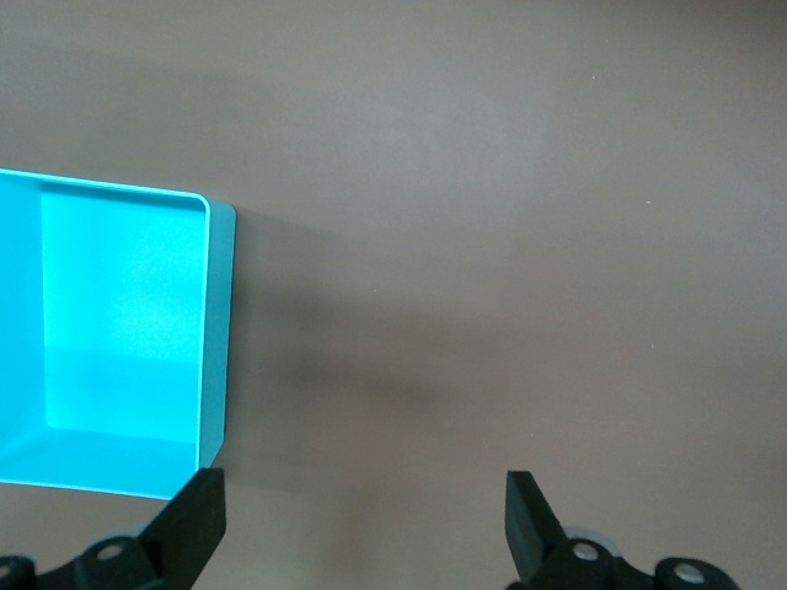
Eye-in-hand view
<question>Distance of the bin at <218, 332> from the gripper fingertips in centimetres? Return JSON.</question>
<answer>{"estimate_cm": 40.5}</answer>
